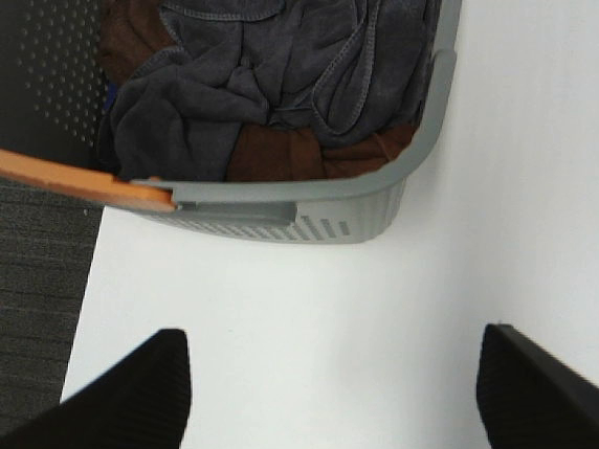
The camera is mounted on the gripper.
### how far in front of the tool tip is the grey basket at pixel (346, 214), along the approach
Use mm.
168

